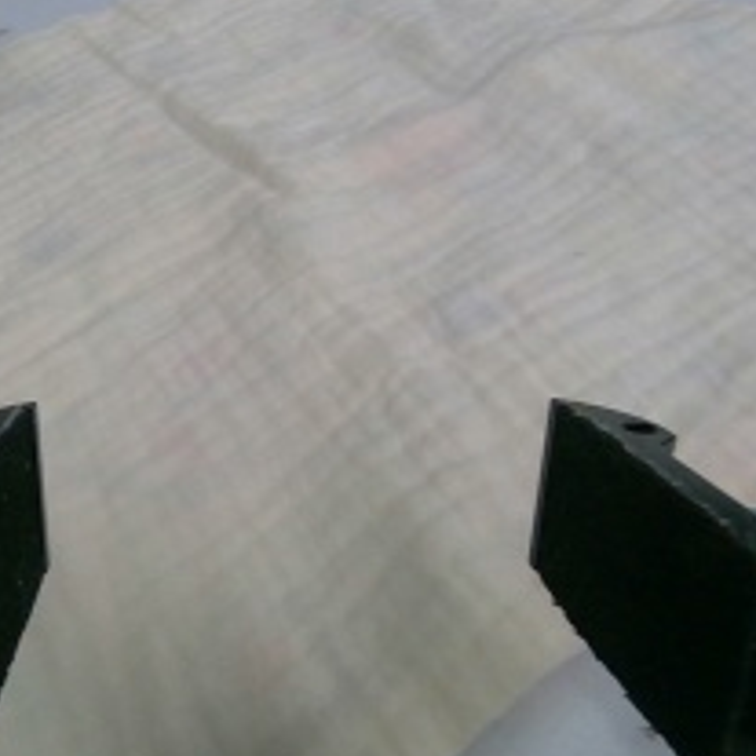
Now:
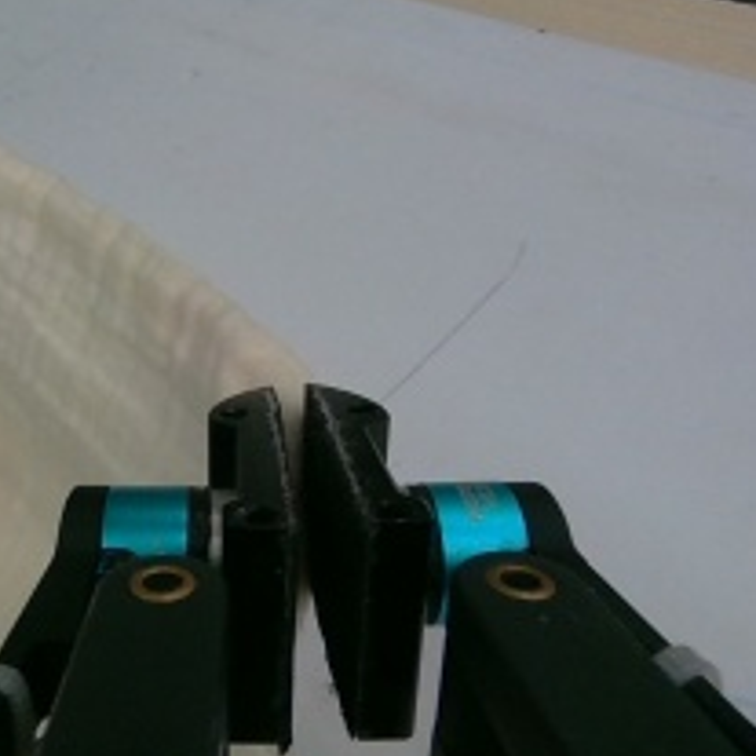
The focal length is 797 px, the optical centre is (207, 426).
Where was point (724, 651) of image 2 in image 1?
out of view
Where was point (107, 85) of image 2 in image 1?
out of view
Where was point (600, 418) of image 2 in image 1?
out of view
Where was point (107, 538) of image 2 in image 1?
on the gripper
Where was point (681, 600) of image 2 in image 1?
out of view
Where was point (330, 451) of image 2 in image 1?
on the gripper
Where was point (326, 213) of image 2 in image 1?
out of view
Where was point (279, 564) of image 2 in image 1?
on the gripper
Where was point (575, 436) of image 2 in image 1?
out of view
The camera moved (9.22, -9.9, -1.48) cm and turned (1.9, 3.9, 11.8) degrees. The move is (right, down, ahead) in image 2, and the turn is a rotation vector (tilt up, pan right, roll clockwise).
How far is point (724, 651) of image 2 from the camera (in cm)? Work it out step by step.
Match in image 1: out of view, so can't triangulate
Estimated depth ~ 17.1 cm
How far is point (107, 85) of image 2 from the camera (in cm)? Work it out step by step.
Match in image 1: out of view, so can't triangulate
Estimated depth ~ 38.1 cm
